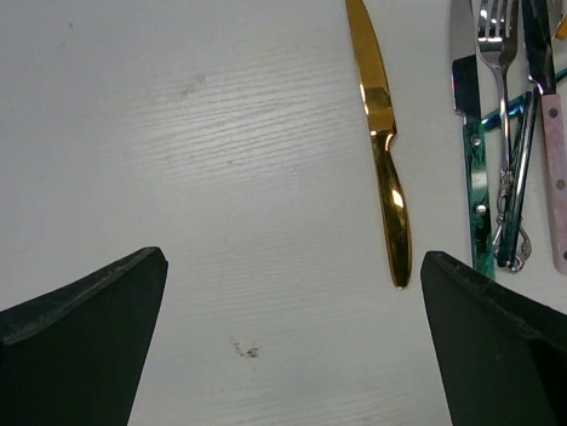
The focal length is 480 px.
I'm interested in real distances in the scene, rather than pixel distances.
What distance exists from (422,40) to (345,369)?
228 mm

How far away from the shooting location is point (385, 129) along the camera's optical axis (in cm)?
31.6

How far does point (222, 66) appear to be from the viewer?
0.33m

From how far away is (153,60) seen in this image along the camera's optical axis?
13.41 inches

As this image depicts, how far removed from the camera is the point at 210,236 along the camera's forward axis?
0.33 m

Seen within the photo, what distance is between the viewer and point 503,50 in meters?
0.31

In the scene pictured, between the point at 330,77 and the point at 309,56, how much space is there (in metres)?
0.02

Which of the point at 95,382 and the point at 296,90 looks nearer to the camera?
the point at 95,382

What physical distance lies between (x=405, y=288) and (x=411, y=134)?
10.3 cm

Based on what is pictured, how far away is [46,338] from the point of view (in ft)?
0.29

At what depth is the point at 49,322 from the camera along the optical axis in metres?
0.09

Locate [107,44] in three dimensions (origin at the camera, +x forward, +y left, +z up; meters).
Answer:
(0.346, 0.127, 0.122)

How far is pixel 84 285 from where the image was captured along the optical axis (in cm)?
11.1

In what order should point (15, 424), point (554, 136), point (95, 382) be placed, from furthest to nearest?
point (554, 136) → point (95, 382) → point (15, 424)

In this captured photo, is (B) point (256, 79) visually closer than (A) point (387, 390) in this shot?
No

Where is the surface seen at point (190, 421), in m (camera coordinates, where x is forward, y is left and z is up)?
(0.322, 0.062, -0.140)

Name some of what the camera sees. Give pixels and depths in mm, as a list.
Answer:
- gold knife (381, 148): 316 mm

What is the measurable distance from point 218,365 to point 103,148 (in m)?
0.17
